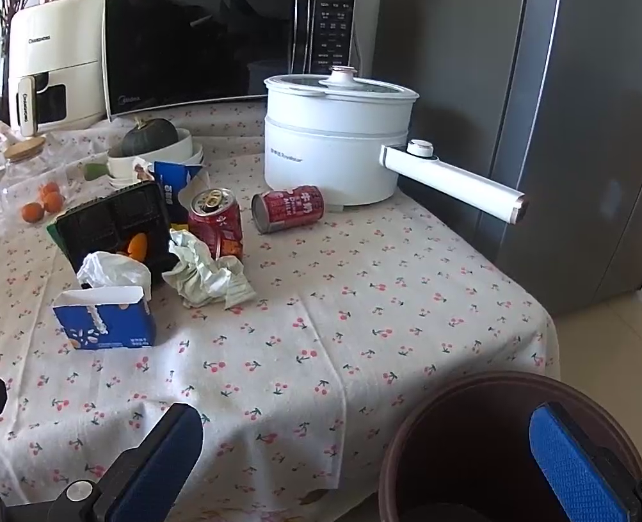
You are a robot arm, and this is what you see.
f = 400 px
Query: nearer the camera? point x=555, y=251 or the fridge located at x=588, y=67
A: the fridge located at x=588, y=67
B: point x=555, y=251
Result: A
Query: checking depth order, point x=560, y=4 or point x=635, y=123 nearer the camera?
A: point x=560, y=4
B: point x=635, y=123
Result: A
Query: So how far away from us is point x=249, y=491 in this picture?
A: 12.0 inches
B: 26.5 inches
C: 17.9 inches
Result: A
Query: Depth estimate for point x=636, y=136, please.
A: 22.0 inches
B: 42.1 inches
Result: A
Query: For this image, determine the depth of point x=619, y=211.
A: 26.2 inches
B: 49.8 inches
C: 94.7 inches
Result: A
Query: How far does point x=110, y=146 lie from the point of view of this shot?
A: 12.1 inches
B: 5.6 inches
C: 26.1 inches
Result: C
